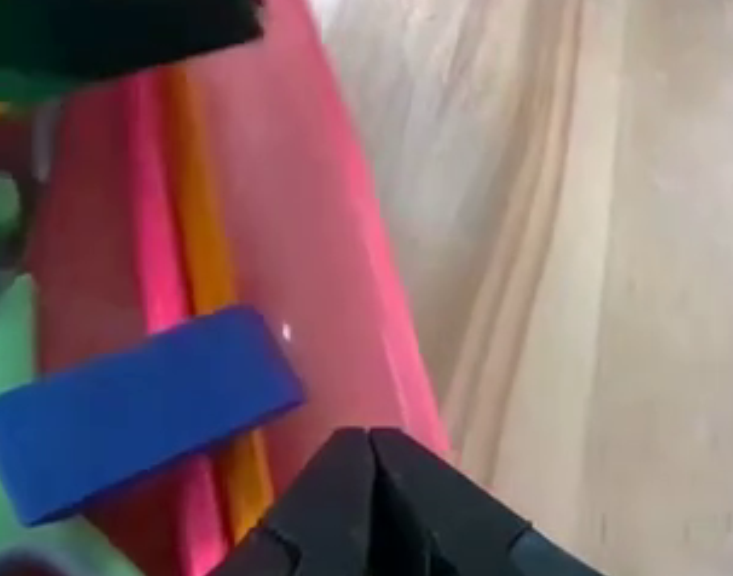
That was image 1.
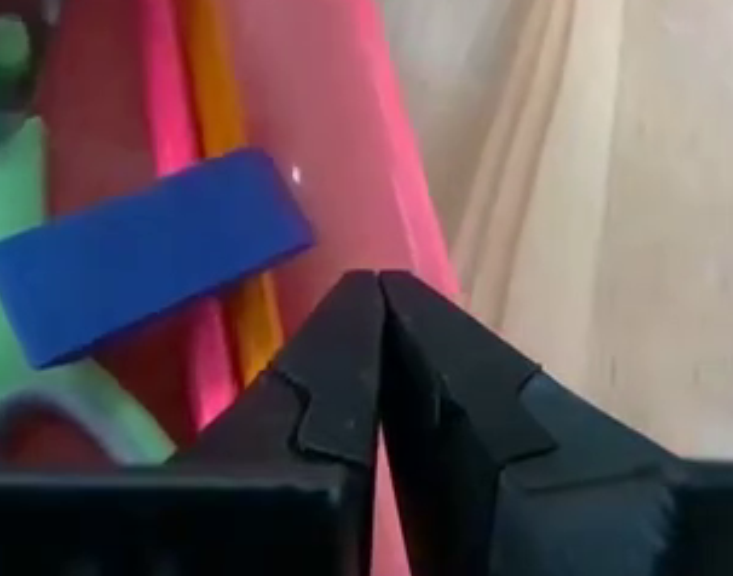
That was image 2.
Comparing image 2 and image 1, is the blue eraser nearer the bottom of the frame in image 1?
Yes
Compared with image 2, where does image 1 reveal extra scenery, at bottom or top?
Top
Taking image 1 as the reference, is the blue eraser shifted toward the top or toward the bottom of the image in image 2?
Toward the top
